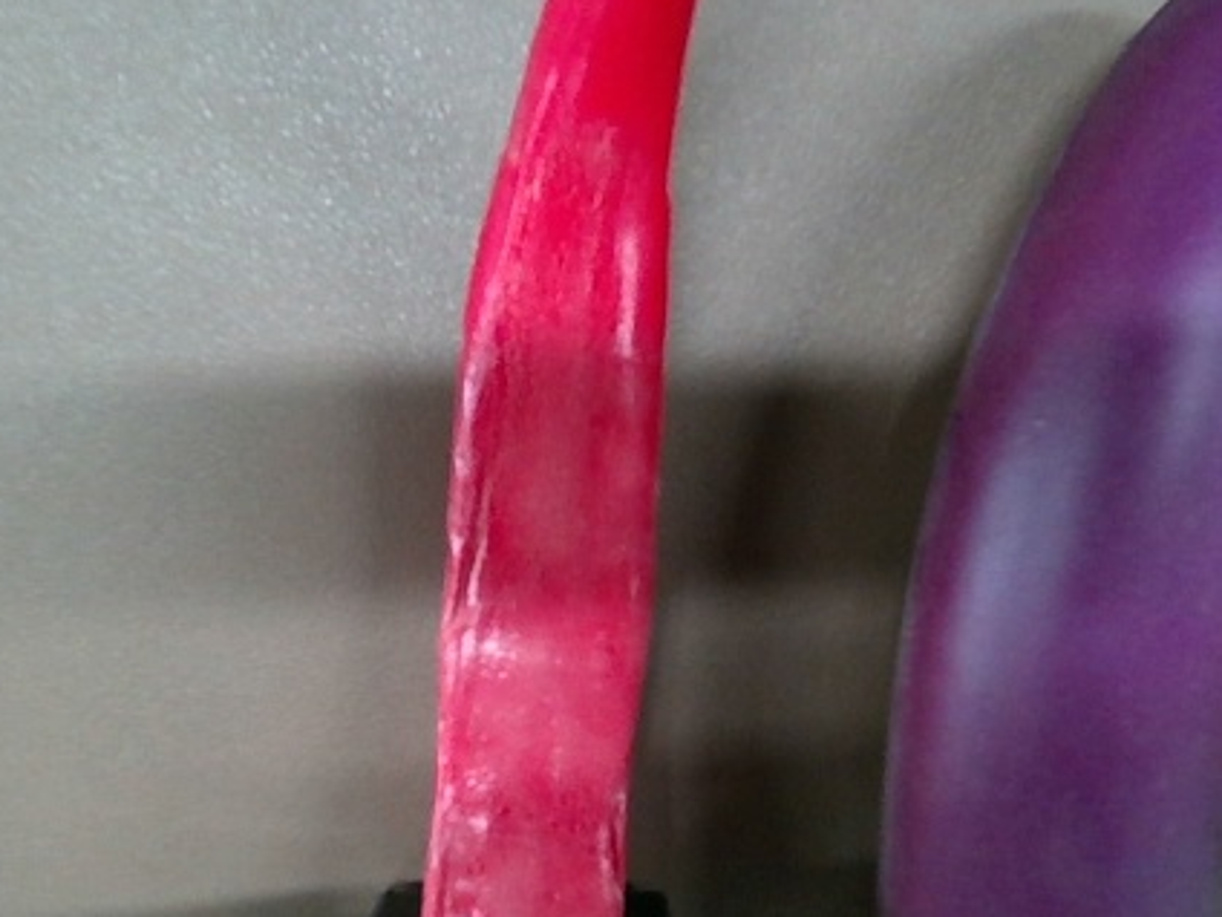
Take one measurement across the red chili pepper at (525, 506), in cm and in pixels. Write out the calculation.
Actual size ≈ 2.3 cm
Edge pixels: (451, 500), (655, 517)
Size in pixels = sqrt((655 - 451)^2 + (517 - 500)^2) = 205 px
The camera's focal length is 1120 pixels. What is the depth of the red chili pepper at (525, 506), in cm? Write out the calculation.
Depth = focal length * actual size / size in pixels = 1120 * 2.3 / 205 = 12.6 cm
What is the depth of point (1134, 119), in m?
0.11
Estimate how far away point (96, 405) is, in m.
0.14
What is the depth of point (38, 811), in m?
0.15
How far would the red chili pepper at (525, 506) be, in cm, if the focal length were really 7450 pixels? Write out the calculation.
Depth = focal length * actual size / size in pixels = 7450 * 2.3 / 205 = 83.6 cm
